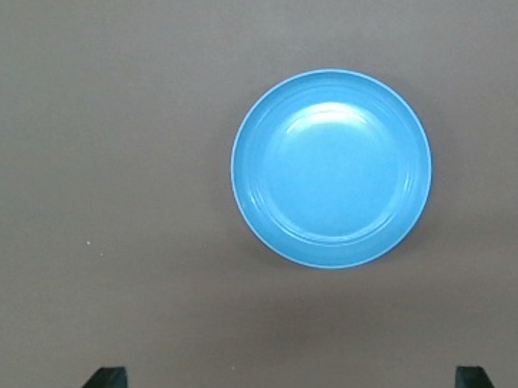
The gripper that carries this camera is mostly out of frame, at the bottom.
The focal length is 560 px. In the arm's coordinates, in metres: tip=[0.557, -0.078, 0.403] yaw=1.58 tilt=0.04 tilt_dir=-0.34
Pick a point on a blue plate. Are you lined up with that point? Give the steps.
Blue plate: pixel (331, 157)
Spot straight below the gripper: (324, 181)
Gap right in the picture ≈ 0.008 m
Gap up in the picture ≈ 0.025 m
Picture right, in the arm's axes = (cos(yaw), sin(yaw)) = (cos(1.58), sin(1.58)) = (-0.009, 1.000)
Picture up, in the arm's axes = (-sin(yaw), cos(yaw)) = (-1.000, -0.009)
Move = gap right * picture right + gap up * picture up = 0.008 * (-0.009, 1.000) + 0.025 * (-1.000, -0.009) = (-0.025, 0.008) m
Target = tip + move = (0.557, -0.078) + (-0.025, 0.008) = (0.532, -0.070) m
Length of the move = sqrt((-0.025)^2 + 0.008^2) = 0.026 m
Lined up (within 0.02 m)? 0.026 >= 0.02, so no
